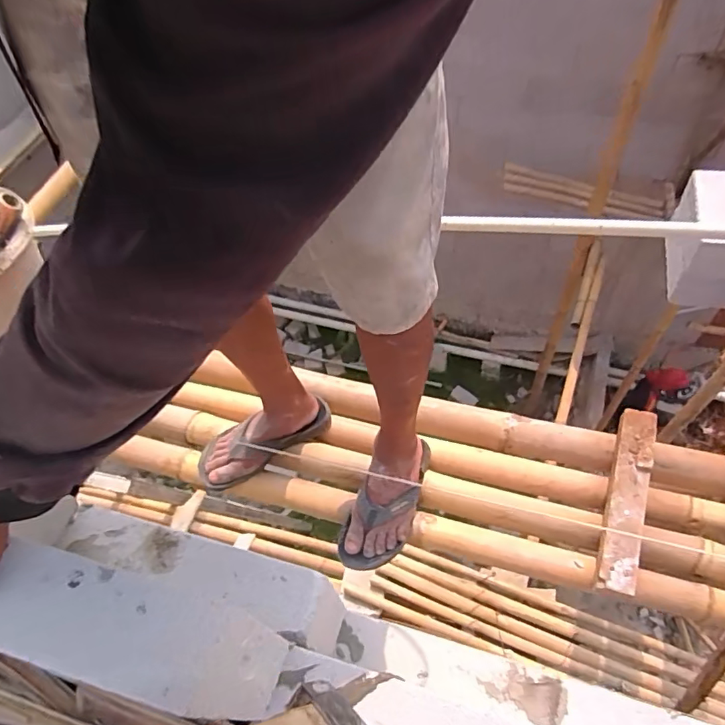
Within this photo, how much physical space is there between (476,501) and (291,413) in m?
0.352

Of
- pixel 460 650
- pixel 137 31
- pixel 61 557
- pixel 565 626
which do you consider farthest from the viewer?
pixel 565 626

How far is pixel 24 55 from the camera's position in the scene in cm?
46.0

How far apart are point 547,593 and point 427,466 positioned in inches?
60.88

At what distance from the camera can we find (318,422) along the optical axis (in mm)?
957

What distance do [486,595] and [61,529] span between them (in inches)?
73.25

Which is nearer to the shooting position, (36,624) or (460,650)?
(36,624)

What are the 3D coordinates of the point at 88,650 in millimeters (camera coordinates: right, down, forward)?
(-178, 190, 317)

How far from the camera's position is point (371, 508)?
0.794 meters

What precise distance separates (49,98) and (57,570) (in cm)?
38.2

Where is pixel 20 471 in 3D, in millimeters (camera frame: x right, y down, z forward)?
(-188, 64, 286)

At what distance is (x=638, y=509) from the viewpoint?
752 millimetres

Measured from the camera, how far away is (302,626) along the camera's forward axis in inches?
19.72

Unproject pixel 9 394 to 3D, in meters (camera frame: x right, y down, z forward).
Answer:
(-0.175, 0.020, 0.265)

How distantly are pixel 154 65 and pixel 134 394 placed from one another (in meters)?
0.142

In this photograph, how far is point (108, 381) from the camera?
251 millimetres

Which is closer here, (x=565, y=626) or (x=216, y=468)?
(x=216, y=468)

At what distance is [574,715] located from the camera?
57.2cm

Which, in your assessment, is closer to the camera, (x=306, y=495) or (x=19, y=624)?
(x=19, y=624)

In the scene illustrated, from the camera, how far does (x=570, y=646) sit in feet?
6.037

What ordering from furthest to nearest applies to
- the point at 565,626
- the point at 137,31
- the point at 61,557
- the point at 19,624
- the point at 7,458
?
the point at 565,626 → the point at 61,557 → the point at 19,624 → the point at 7,458 → the point at 137,31

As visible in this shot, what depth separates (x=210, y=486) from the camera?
883 millimetres

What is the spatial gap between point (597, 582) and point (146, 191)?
2.509 ft
